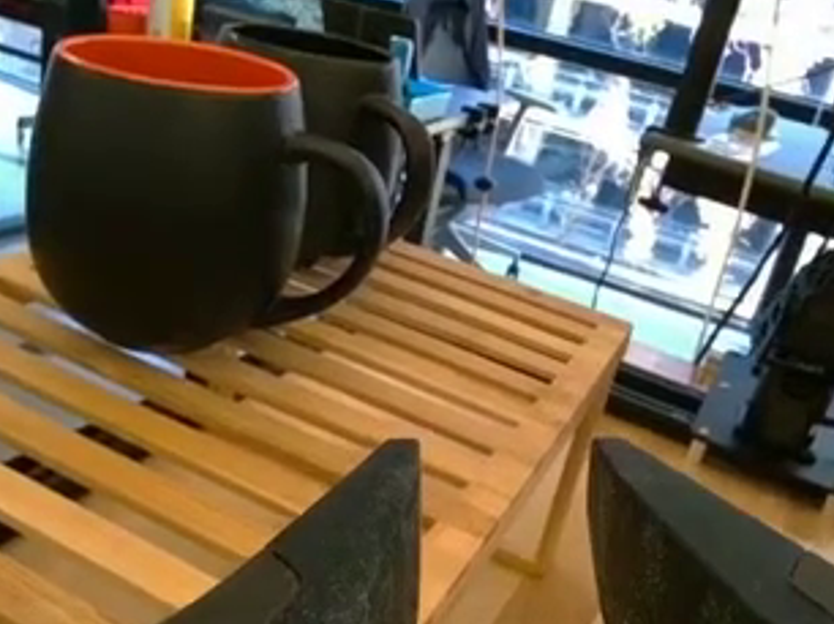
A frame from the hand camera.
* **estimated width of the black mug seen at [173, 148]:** 13 centimeters
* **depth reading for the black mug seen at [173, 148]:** 30 centimeters
